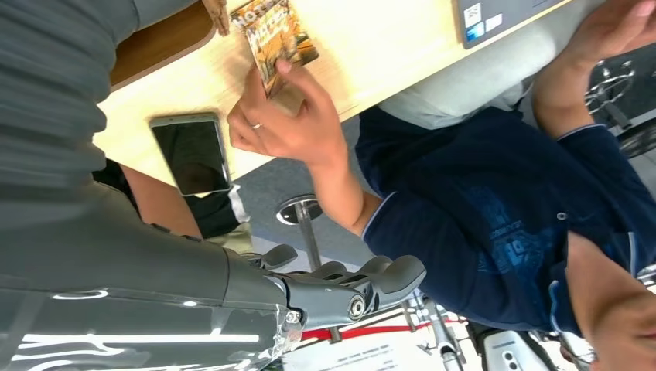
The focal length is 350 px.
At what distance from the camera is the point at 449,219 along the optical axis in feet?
1.931

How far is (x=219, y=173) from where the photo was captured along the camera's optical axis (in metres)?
0.531

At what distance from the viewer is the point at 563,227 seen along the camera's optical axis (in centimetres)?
55.3

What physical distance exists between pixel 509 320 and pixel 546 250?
4.94 inches

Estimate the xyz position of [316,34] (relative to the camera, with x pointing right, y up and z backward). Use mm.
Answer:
(-13, 157, -361)

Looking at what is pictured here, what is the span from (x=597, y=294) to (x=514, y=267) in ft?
0.369

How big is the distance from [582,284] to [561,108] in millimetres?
318

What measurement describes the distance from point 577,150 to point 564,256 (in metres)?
0.217

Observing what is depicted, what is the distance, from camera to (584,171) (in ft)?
1.949

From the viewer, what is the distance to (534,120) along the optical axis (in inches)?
27.18

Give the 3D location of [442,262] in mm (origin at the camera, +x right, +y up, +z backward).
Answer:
(182, -125, -552)

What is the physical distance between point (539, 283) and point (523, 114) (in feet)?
1.132

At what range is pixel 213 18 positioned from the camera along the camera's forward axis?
0.605 ft

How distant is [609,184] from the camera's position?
0.589 meters

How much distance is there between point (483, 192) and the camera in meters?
0.596

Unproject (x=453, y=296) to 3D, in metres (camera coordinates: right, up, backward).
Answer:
(0.201, -0.180, -0.553)

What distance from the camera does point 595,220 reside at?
55.5cm

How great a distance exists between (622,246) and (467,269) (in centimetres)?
24.2
